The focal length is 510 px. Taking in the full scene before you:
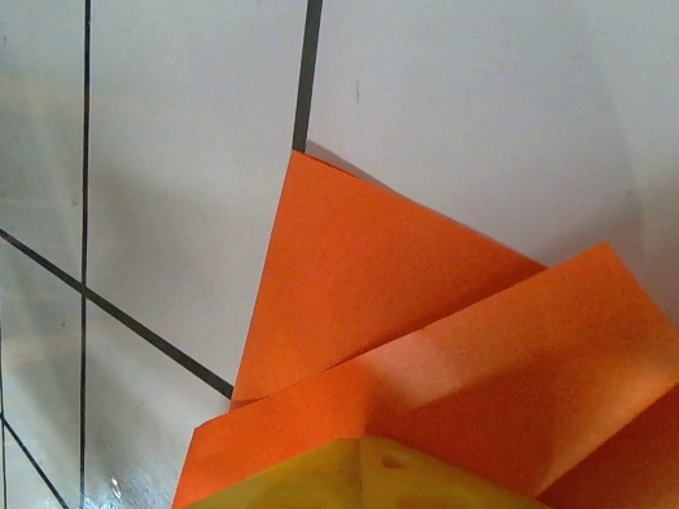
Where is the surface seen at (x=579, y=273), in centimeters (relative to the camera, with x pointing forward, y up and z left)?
(6.4, -0.2, -3.0)

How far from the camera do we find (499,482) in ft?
0.24

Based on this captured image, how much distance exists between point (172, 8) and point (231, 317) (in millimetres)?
77

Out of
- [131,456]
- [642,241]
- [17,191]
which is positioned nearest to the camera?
[642,241]

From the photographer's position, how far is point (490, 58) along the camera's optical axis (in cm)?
7.4

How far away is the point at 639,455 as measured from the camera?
0.200 feet

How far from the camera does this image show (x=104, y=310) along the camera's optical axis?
0.547ft

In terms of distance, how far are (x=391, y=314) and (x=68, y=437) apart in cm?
17.3

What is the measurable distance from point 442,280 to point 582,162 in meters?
0.03

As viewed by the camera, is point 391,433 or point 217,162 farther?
point 217,162

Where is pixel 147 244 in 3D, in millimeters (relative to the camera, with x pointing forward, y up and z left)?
(144, 3, 54)

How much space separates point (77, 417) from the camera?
191 mm

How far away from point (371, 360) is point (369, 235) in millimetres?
22

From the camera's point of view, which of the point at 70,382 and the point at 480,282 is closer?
the point at 480,282

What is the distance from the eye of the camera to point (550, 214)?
0.227 ft

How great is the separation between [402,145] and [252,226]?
42mm

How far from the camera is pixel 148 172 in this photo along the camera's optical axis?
0.462 ft

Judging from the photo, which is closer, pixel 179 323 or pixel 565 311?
pixel 565 311

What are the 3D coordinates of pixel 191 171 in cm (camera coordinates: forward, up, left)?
(12.7, 2.0, 3.6)

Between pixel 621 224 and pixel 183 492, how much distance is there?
0.374 ft

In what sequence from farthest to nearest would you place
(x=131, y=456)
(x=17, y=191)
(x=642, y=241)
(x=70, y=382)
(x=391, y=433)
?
(x=17, y=191)
(x=70, y=382)
(x=131, y=456)
(x=391, y=433)
(x=642, y=241)

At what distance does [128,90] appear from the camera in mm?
145

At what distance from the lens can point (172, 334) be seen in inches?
5.46
